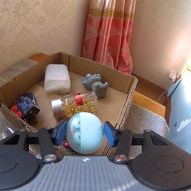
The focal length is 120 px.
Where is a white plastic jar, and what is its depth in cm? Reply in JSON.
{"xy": [57, 79], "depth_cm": 27.3}
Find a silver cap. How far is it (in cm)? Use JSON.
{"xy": [57, 108], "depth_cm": 22.1}
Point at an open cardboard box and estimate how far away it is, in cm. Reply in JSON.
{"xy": [99, 65], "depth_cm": 32.2}
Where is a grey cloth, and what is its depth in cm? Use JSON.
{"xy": [142, 118], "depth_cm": 29.1}
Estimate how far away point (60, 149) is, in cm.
14.1
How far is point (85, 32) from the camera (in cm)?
76.6
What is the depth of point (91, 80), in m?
0.30
